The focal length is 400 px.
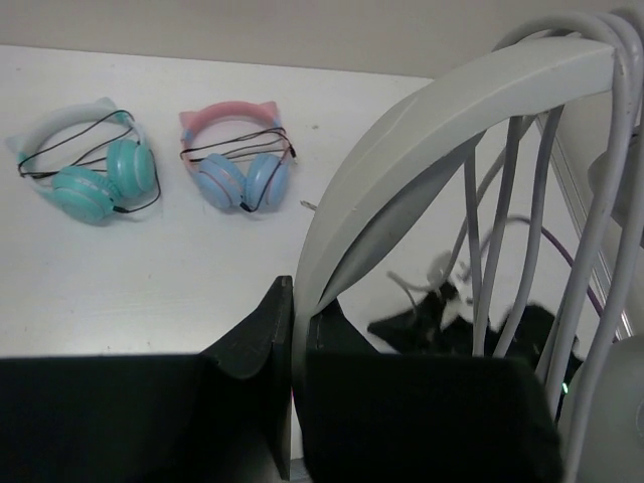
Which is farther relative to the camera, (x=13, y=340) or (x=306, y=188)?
(x=306, y=188)

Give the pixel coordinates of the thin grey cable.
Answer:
(494, 242)

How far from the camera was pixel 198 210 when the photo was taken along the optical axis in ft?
2.09

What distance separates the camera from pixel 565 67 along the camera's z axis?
3.19 inches

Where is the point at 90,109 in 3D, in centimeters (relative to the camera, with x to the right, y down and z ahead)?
(-37.5, -22.0, 63.2)

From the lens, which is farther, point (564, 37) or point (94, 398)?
point (564, 37)

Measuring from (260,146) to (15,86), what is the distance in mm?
408

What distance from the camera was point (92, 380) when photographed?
0.111 ft

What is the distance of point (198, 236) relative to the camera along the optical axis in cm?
62.2

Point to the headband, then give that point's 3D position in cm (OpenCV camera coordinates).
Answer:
(423, 130), at (2.2, -2.5, 8.7)

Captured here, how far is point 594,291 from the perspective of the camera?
0.76 m

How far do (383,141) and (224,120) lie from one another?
26.20 inches

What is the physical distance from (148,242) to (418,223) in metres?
0.46

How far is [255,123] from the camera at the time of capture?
2.316 ft

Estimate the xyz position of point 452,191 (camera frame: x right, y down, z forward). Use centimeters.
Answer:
(25.2, -10.4, 76.5)

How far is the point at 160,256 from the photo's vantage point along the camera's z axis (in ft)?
1.96

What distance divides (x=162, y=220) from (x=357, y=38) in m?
0.49

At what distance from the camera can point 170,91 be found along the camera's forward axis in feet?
2.32

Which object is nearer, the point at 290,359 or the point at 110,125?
the point at 290,359
